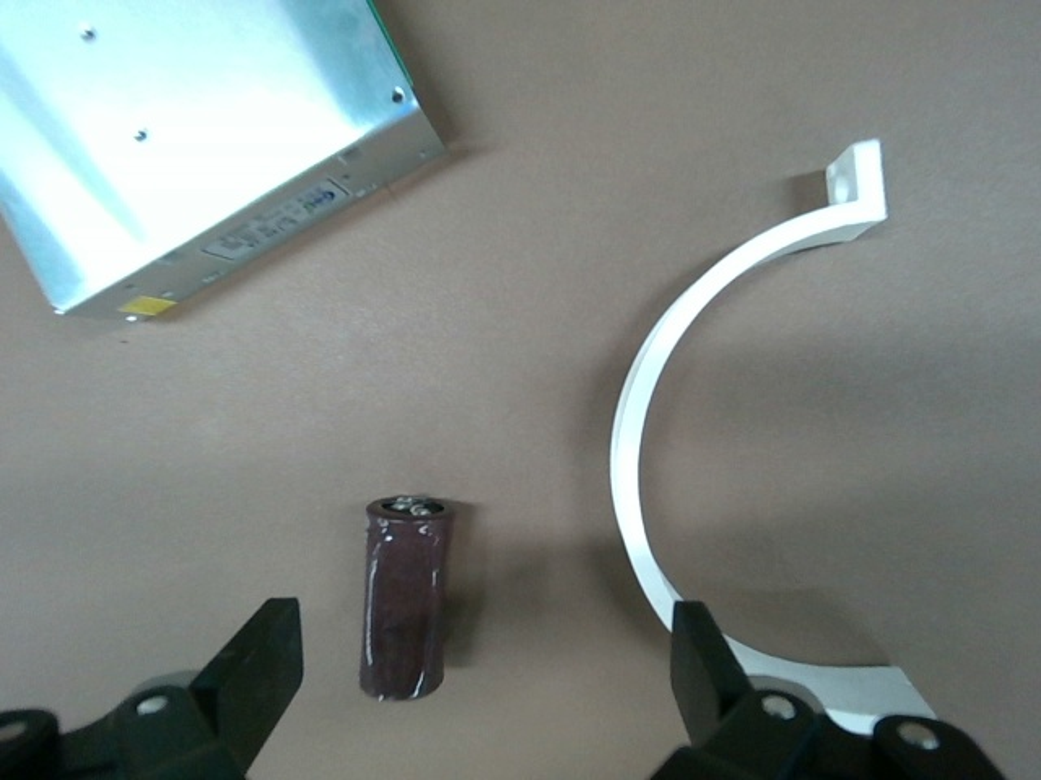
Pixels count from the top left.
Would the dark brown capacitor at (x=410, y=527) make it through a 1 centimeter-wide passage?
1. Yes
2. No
2. No
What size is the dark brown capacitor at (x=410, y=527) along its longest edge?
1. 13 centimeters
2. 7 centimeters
2. 7 centimeters
